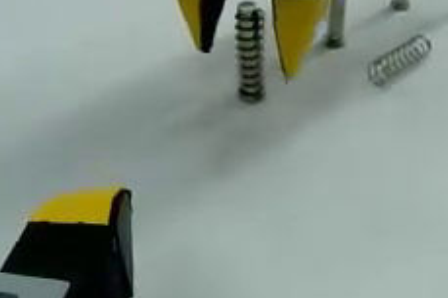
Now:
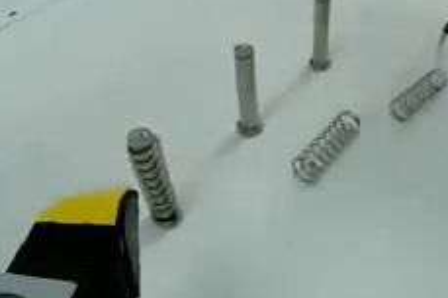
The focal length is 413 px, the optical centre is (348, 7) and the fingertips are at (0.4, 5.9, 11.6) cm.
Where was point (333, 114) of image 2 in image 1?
[408, 41]
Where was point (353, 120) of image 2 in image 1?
[426, 44]
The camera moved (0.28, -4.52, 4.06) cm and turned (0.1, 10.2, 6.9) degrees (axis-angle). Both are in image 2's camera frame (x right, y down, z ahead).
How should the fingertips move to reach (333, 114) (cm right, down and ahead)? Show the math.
In image 1: (408, 41)
Lens distortion: small
Corrected for the turn = (408, 41) rotated by (-0.1, -10.2, -6.9) degrees = (338, 38)
Disparity in y = 38 - 114 = -76 px
Pixels from centre = 38 - 7 = 31 px
Depth = (focal length × move down - pixels from centre × move ahead) / disparity = (413 × (-4.52) - 31 × 4.06) / (-76) = (-1866.76 - 125.86) / (-76) = -1992.62 / (-76) = 26.2 cm
Right of the camera ≈ -1.0 cm
Down from the camera ≈ 7.0 cm
From the fingertips = (right, down, depth) - fingertips = (-1.0, 7.0, 26.2) - (0.4, 5.9, 11.6) = (-1.4, 1.1, 14.6) cm
Between the fingers? no
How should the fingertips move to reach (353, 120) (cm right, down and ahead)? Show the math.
In image 1: (426, 44)
Lens distortion: small
Corrected for the turn = (426, 44) rotated by (-0.1, -10.2, -6.9) degrees = (356, 39)
Disparity in y = 39 - 120 = -81 px
Pixels from centre = 39 - 7 = 32 px
Depth = (focal length × move down - pixels from centre × move ahead) / disparity = (413 × (-4.52) - 32 × 4.06) / (-81) = (-1866.76 - 129.92) / (-81) = -1996.68 / (-81) = 24.7 cm
Right of the camera = (x - centre x) × depth / focal length = (353 - 348) × 24.7 / 413 = 0.3 cm
Down from the camera = (y - centre y) × depth / focal length = (120 - 7) × 24.7 / 413 = 6.8 cm
From the fingertips = (right, down, depth) - fingertips = (0.3, 6.8, 24.7) - (0.4, 5.9, 11.6) = (-0.1, 0.9, 13.1) cm
Between the fingers? no
